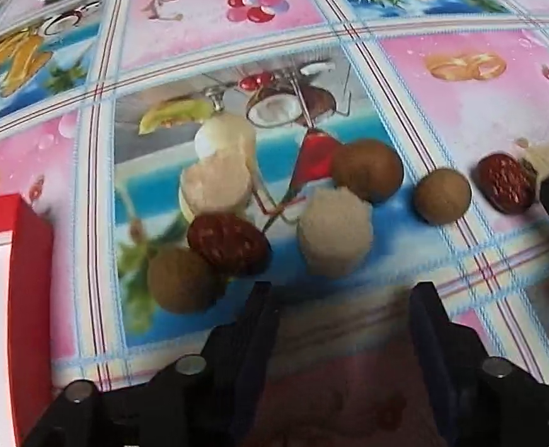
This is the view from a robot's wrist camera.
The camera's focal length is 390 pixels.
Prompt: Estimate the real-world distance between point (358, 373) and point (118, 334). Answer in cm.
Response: Roughly 8.4 centimeters.

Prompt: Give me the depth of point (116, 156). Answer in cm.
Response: Roughly 16.7 centimeters.

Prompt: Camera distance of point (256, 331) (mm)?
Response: Roughly 98 millimeters.

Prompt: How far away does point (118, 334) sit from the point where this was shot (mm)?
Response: Roughly 128 millimeters.

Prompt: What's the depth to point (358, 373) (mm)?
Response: Roughly 116 millimeters.

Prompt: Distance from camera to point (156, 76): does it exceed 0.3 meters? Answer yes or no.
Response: No.

